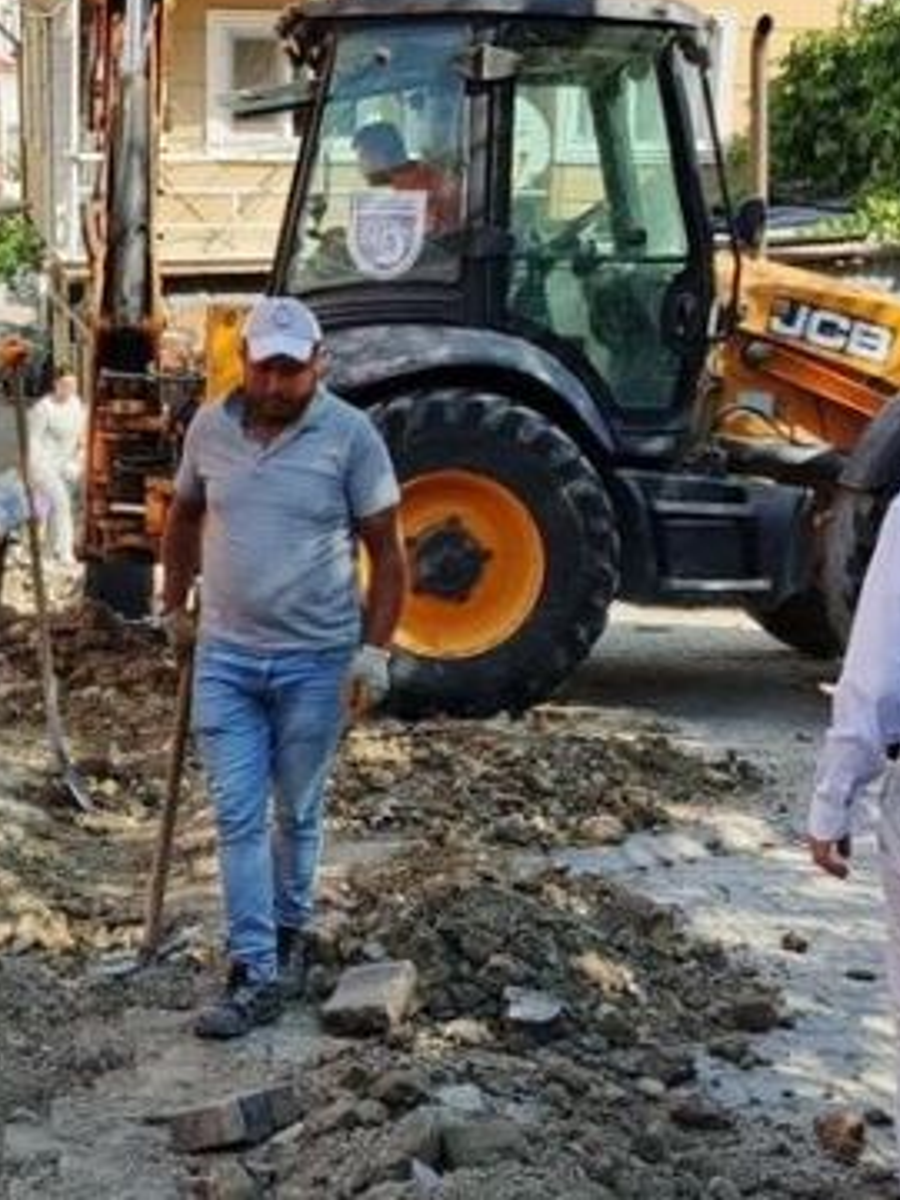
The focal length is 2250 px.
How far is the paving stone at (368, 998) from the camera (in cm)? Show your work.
Edge pixels: (319, 1006), (415, 1006)
Actual size ≈ 23.2 cm
Apparent size = 415 − 319 = 96 px
Distance from the camera = focal length × actual size / apparent size = 2250 × 23.2 / 96 = 543.8 cm
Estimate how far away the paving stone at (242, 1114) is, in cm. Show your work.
Edge pixels: (170, 1138), (302, 1100)
Actual size ≈ 29.1 cm
Apparent size = √((302 − 170)² + (1138 − 1100)²) = 137 px
Distance from the camera = focal length × actual size / apparent size = 2250 × 29.1 / 137 = 477.9 cm
